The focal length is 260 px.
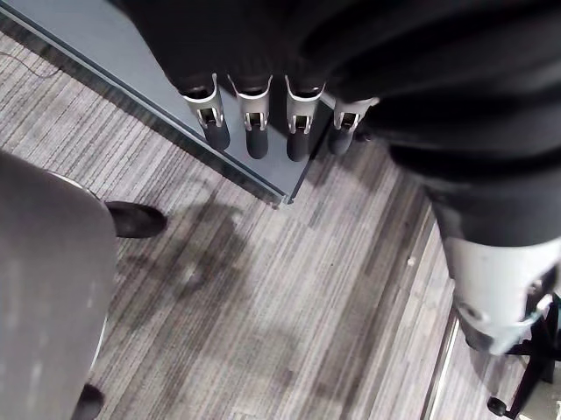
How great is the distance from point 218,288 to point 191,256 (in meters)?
0.095

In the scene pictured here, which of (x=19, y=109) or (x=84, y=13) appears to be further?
(x=19, y=109)

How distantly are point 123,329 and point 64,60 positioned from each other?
520mm

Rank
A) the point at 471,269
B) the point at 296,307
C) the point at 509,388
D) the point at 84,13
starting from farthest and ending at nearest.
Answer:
the point at 509,388, the point at 296,307, the point at 84,13, the point at 471,269

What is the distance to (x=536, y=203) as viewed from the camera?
0.226 ft

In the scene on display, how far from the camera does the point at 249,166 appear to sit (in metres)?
0.525

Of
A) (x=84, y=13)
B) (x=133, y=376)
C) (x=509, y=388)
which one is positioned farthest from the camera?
(x=509, y=388)

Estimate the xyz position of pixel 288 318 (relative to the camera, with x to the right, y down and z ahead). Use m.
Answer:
(-0.002, 0.257, 0.685)

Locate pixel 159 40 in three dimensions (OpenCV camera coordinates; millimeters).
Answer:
(-35, -48, 72)

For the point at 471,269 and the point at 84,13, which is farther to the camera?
the point at 84,13

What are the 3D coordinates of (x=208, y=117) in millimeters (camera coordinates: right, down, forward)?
(-42, -51, 137)

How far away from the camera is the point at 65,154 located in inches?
19.34

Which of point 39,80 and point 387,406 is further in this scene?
point 387,406

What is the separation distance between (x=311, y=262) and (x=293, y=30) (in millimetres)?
683

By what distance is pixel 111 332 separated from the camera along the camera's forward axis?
0.517m

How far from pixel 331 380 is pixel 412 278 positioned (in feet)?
1.345

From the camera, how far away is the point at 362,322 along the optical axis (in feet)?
2.585

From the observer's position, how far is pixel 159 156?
0.567m

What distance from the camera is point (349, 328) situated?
765 millimetres

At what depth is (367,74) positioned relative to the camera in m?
0.062

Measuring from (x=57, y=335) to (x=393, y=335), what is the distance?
0.867m

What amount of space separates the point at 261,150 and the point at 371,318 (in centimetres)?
76.4

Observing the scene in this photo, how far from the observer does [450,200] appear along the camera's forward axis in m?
0.078
